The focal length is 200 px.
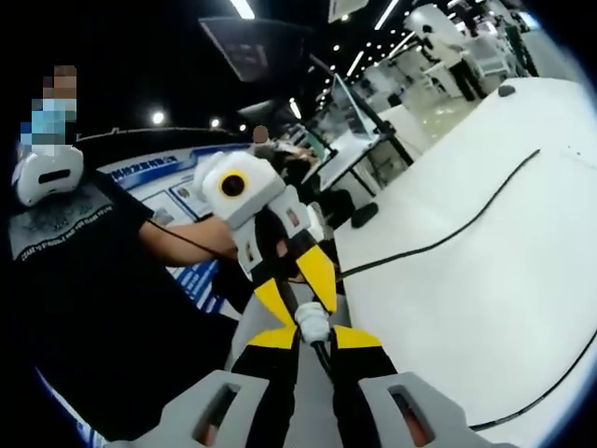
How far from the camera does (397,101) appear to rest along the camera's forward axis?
3.778 m

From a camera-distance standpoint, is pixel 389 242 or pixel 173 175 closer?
pixel 389 242

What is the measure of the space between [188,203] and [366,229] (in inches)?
75.48

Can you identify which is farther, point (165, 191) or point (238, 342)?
point (165, 191)

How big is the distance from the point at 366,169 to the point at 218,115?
266.9 centimetres

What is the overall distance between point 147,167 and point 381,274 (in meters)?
2.347

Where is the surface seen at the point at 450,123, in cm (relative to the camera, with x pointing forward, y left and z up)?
(208.7, -218.4, 165.9)

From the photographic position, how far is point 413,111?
11.601ft

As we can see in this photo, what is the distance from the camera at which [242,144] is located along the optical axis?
3627mm

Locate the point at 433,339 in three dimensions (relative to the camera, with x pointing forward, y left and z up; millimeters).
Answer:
(193, -166, -142)

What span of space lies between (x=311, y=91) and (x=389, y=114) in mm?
3766

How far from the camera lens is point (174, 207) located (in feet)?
5.327

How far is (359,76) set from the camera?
375.7 cm

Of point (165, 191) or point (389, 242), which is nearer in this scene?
point (389, 242)

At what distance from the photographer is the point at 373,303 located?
1.070 feet

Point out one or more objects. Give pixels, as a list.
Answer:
- small white cable gland [313, 322]

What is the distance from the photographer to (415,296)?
268 mm

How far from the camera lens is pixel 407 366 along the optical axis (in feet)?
0.629
